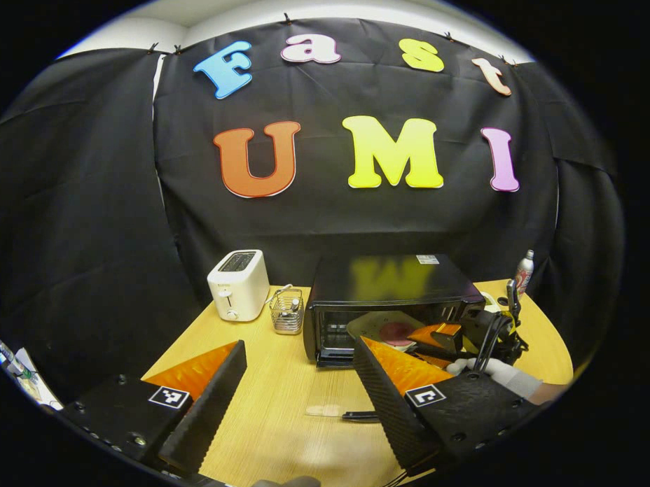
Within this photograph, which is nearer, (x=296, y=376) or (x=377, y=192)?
(x=296, y=376)

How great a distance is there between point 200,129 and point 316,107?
413 mm

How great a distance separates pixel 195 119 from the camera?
590 mm

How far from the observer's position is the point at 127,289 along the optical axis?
0.507 metres

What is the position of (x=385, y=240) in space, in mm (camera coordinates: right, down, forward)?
(200, -13, 718)

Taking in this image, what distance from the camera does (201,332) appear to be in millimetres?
475

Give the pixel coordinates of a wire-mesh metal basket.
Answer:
[286, 311]

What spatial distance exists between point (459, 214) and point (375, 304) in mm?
578

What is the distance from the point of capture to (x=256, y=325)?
0.514 metres

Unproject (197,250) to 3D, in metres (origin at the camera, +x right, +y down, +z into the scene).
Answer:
(-0.484, 0.029, 0.751)

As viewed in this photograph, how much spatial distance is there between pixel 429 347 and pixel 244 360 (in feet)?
0.876

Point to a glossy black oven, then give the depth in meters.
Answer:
[395, 287], 0.368 meters

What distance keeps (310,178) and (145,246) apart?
0.627m

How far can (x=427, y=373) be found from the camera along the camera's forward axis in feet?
0.284

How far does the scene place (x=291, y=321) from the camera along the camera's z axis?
1.618ft

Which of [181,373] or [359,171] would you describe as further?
[359,171]

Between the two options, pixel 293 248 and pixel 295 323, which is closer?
pixel 295 323

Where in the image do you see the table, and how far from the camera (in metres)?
(276, 413), 0.274 metres

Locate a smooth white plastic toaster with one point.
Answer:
(237, 294)

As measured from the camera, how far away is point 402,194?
673mm

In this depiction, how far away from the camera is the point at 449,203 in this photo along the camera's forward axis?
0.671 metres
